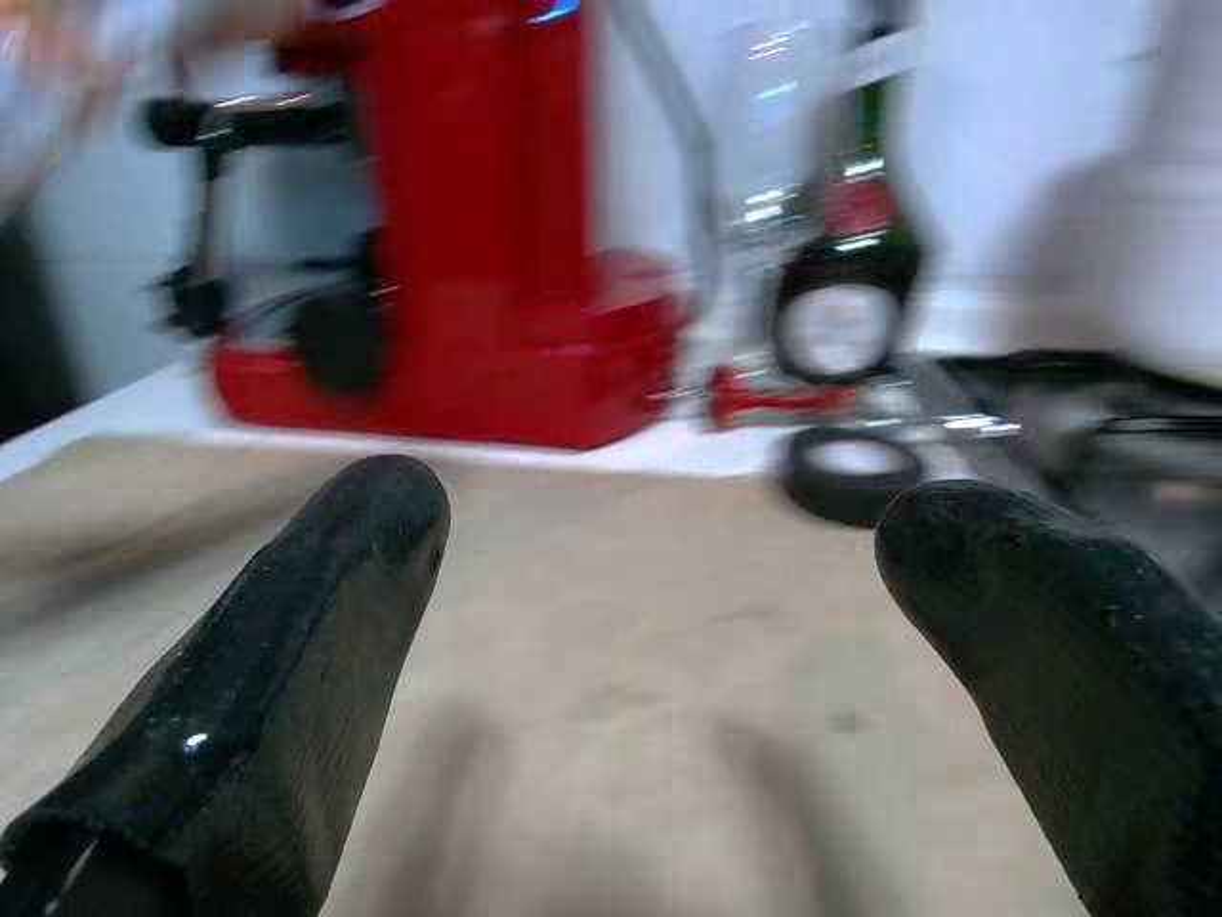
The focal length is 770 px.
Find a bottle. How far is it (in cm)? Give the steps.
Pixel: (846, 281)
Opposite edges: (822, 213), (919, 246)
Size in pixels = √((919 - 822)² + (246 - 213)²) = 102 px
True size ≈ 5.8 cm
Distance from the camera = focal length · true size / size in pixels = 770 · 5.8 / 102 = 43.8 cm
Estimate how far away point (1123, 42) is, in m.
0.445
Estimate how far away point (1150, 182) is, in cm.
35.8
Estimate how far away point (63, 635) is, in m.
0.237
